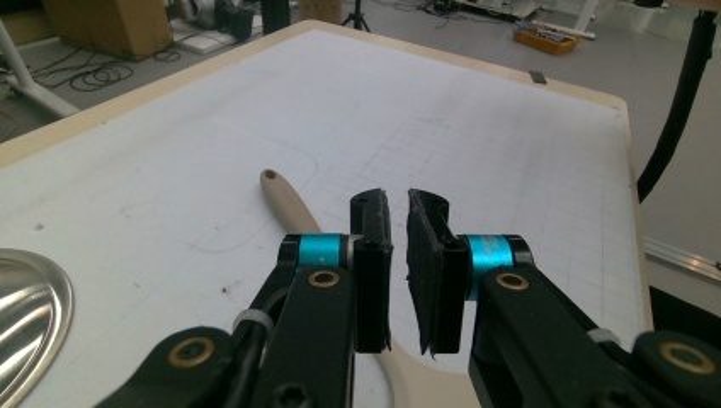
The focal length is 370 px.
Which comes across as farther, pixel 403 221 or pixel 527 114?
pixel 527 114

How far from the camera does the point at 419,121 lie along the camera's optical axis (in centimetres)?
43.1

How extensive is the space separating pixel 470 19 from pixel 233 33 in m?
2.002

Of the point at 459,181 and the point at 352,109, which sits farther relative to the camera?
the point at 352,109

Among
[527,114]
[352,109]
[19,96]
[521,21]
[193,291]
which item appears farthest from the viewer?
[521,21]

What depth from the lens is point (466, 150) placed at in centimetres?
39.4

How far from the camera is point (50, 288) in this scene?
230 millimetres

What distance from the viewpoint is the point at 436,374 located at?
0.702 ft

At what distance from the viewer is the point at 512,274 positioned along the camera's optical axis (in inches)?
2.63

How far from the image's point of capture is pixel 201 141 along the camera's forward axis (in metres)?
0.367

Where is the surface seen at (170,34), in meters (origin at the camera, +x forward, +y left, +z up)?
(2.066, 1.072, 0.955)

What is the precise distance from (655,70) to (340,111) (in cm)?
308.1

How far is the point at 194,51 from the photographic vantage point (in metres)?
2.082

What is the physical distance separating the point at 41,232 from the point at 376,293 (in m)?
0.304

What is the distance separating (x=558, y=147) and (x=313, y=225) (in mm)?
304

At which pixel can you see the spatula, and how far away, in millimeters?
(284, 199), 296 millimeters

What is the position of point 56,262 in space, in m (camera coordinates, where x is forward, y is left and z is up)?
(0.249, 0.207, -0.040)

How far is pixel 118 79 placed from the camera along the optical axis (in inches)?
70.03
